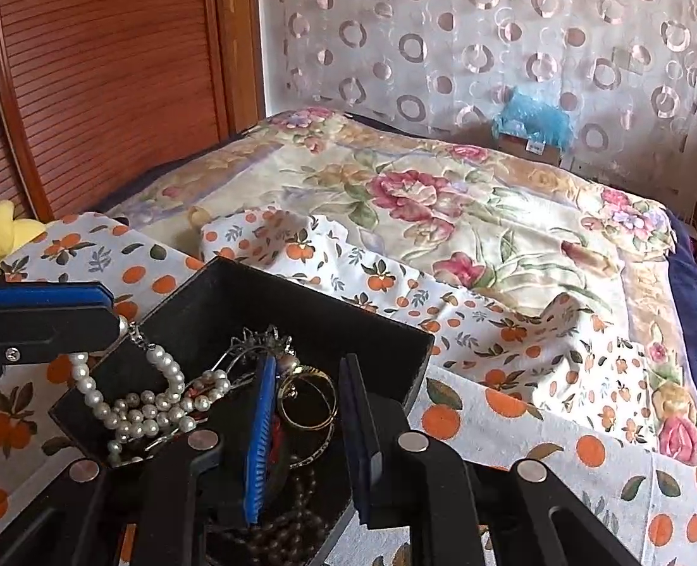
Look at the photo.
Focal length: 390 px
the orange-print cloth near [526, 419] distance to camera = 7.7 inches
the pearls near [139, 414] distance from viewpoint = 6.2 inches
the yellow plush toy near [0, 230] depth (from camera) = 17.7 inches
deeper object, the wooden wardrobe near [25, 35] vs the surface at [277, 144] = The surface at [277, 144]
sensor-to-black jewelry box near [373, 331] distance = 7.0 inches
the surface at [310, 255] distance to camera = 23.8 inches
